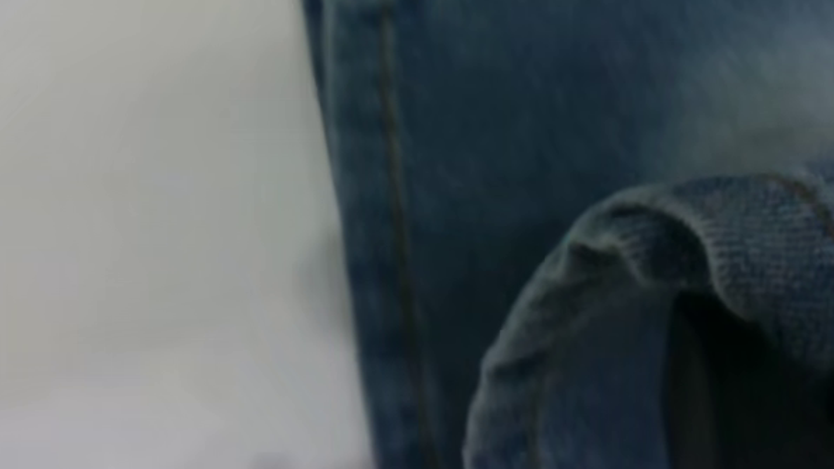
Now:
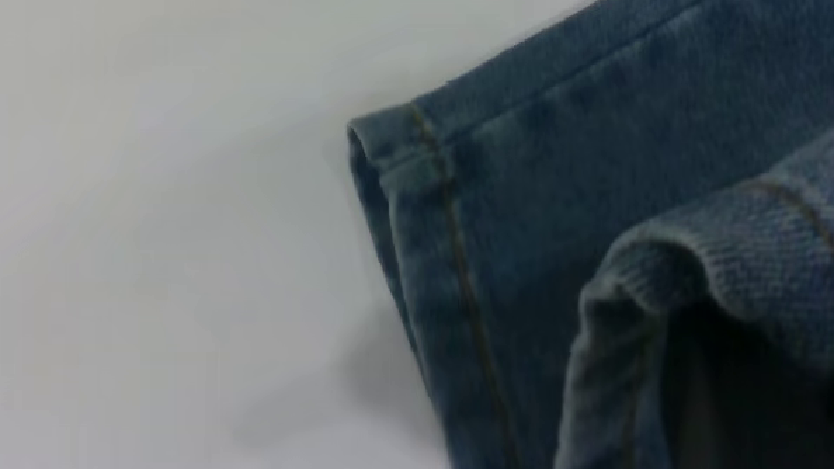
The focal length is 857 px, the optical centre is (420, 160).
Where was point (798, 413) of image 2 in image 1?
on the gripper
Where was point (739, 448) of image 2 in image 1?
on the gripper
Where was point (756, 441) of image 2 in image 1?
on the gripper
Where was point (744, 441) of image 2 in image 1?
on the gripper
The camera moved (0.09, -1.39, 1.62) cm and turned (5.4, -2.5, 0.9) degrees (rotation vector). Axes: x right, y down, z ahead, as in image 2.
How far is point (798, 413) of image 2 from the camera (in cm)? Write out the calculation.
Same point in image 1: it moves with the camera, so can't triangulate
Depth by eye ≈ 9.5 cm
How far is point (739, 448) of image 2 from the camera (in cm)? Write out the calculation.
Same point in image 1: it moves with the camera, so can't triangulate
Depth by eye ≈ 8.8 cm
